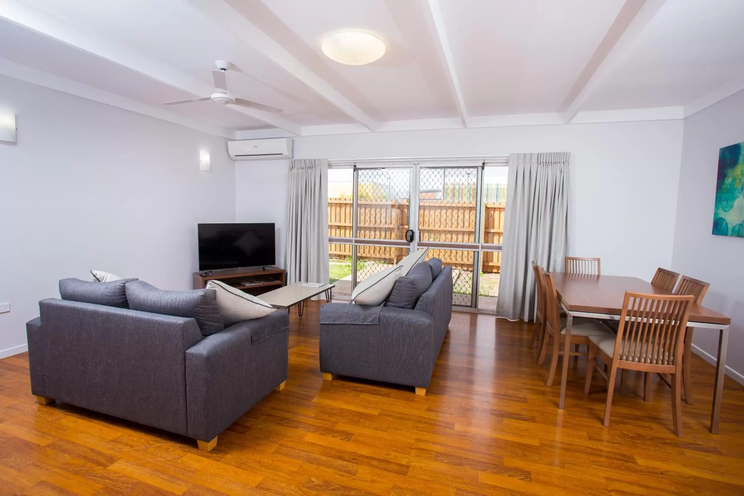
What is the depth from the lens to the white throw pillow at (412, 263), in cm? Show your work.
Edge pixels: (400, 272), (428, 248)
Real size across the view ≈ 35.6 cm
Apparent size = √((428 − 400)² + (272 − 248)²) = 37 px
Focal length ≈ 370 px
Depth = focal length × real size / apparent size = 370 × 35.6 / 37 = 356.0 cm
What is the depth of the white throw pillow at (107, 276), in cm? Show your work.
Edge pixels: (90, 273), (120, 278)
Real size across the view ≈ 20.8 cm
Apparent size = √((120 − 90)² + (278 − 273)²) = 30 px
Depth = focal length × real size / apparent size = 370 × 20.8 / 30 = 256.5 cm
